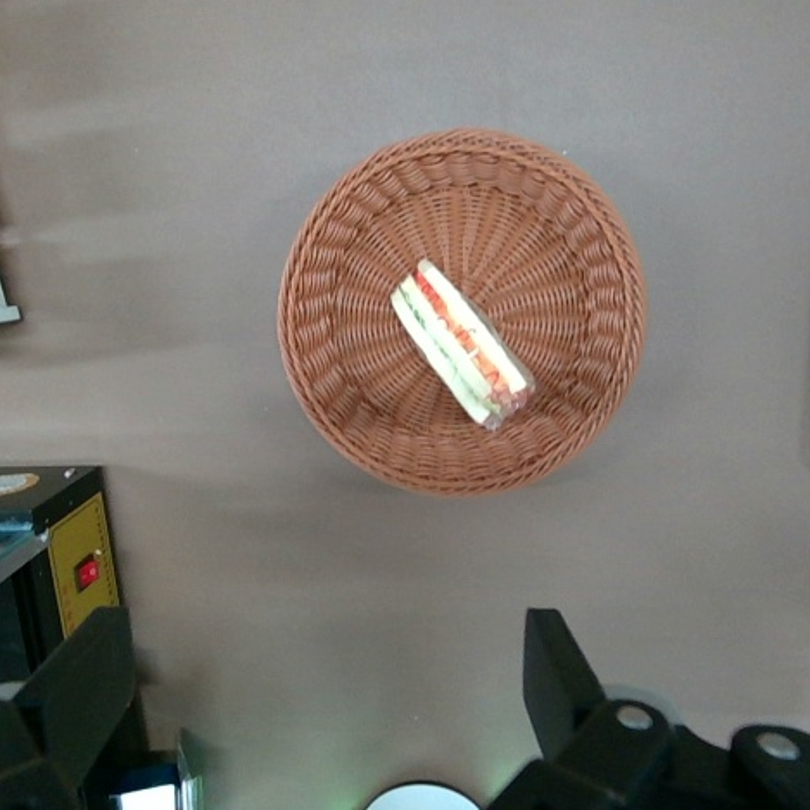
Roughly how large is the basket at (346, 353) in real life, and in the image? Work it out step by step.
Real size ~ 29.1 cm
Edges: (331, 443), (592, 183)
Size in pixels = sqrt((592 - 331)**2 + (443 - 183)**2) = 368 px
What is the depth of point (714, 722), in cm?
66.0
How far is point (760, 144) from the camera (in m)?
0.535
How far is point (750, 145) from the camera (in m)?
0.536
